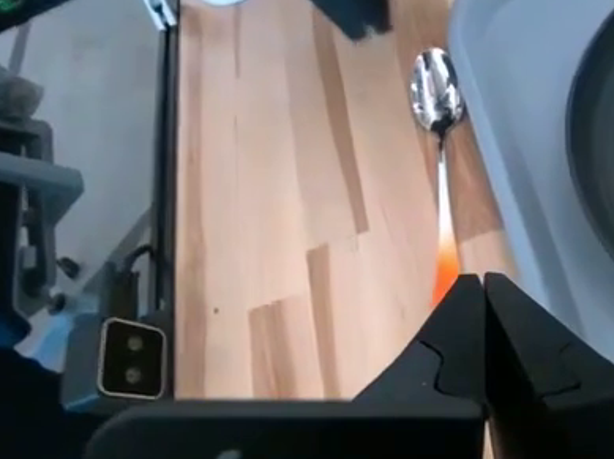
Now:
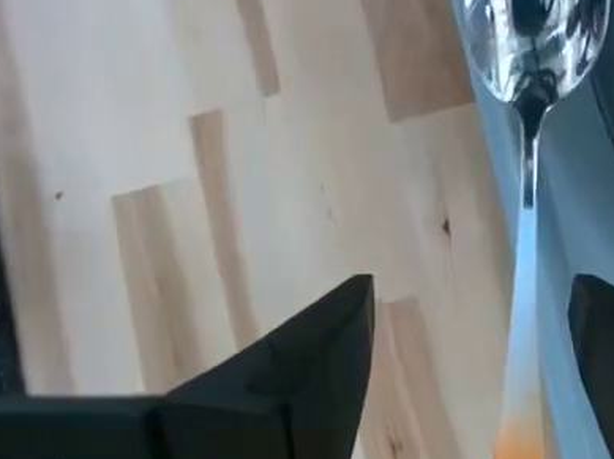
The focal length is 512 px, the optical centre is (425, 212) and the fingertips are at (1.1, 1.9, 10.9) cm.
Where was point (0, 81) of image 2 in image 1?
[191, 237]
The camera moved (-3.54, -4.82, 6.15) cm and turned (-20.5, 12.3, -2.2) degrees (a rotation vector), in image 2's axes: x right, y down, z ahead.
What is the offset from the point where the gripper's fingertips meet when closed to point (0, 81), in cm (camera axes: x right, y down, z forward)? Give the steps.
In image 1: (191, 237)
Lens distortion: small
Corrected for the turn = (191, 237) rotated by (20.5, -12.3, 2.2) degrees = (24, 24)
Shift in y = 24 − 81 = -57 px
Pixels from centre = 24 − 212 = -188 px
Depth = (focal length × move down − pixels from centre × move ahead) ÷ shift = (512 × (-4.82) − (-188) × 6.15) ÷ (-57) = (-2467.84 − (-1156.2)) ÷ (-57) = -1311.64 ÷ (-57) = 23.0 cm
Right of the camera ≈ -19.4 cm
Down from the camera ≈ -6.0 cm
From the fingertips = (right, down, depth) − fingertips = (-19.4, -6.0, 23.0) − (1.1, 1.9, 10.9) = (-20.5, -7.9, 12.1) cm
Would the fingertips close on that exact spot? no
